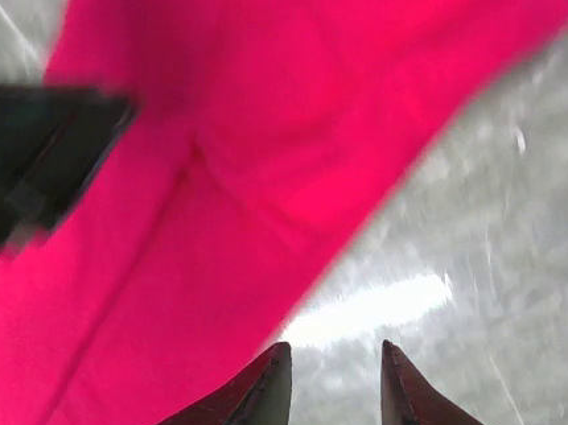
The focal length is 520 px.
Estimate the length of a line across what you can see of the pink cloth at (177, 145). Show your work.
Real size: about 21.7 cm
Edge pixels: (61, 36), (316, 276)
Size in the image = sqrt((316 - 61)^2 + (276 - 36)^2) = 350 px
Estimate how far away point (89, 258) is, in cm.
36.7
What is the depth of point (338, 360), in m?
0.346
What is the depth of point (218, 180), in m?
0.318
